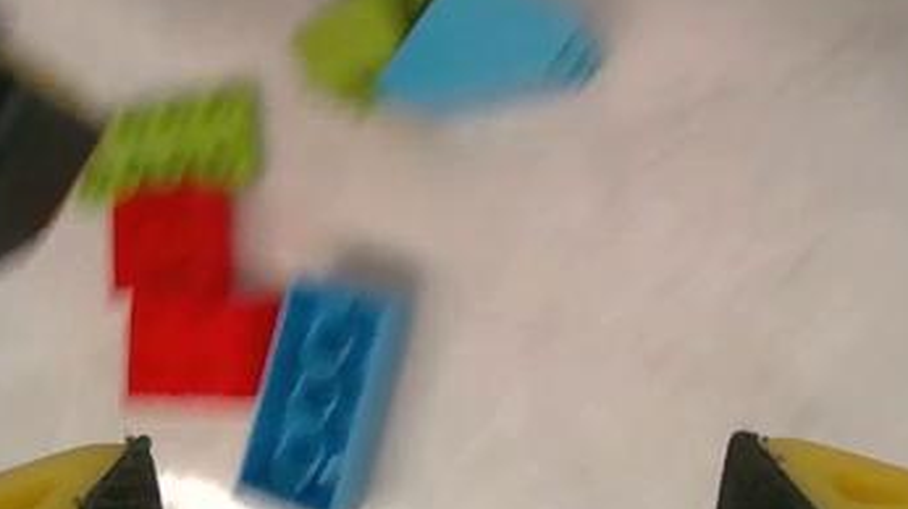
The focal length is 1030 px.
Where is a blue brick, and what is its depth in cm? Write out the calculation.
Position in the image: (337, 352)
Opposite edges: (295, 506), (356, 284)
Apparent span = √((356 - 295)² + (506 - 284)²) = 230 px
Physical span ≈ 6.4 cm
Depth = focal length · physical span / apparent span = 1030 · 6.4 / 230 = 28.7 cm
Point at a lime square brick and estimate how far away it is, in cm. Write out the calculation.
Position in the image: (203, 135)
Opposite edges: (164, 97), (174, 183)
Apparent span = √((174 - 164)² + (183 - 97)²) = 87 px
Physical span ≈ 2.9 cm
Depth = focal length · physical span / apparent span = 1030 · 2.9 / 87 = 34.3 cm
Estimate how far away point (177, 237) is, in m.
0.31
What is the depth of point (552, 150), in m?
0.30
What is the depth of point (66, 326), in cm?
34.2
